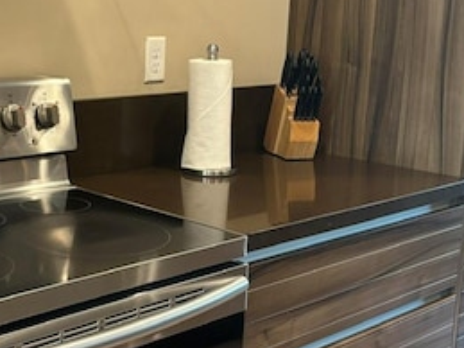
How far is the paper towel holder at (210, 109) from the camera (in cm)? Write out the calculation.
Edge pixels: (210, 42), (207, 176)
True span ≈ 31.5 cm
Span in the image = √((210 - 207)² + (176 - 42)²) = 134 px
Focal length ≈ 870 px
Distance = focal length × true span / span in the image = 870 × 31.5 / 134 = 204.5 cm
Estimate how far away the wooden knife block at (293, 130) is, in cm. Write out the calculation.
Edge pixels: (283, 88), (283, 160)
True span ≈ 18.8 cm
Span in the image = 160 - 88 = 72 px
Distance = focal length × true span / span in the image = 870 × 18.8 / 72 = 227.2 cm
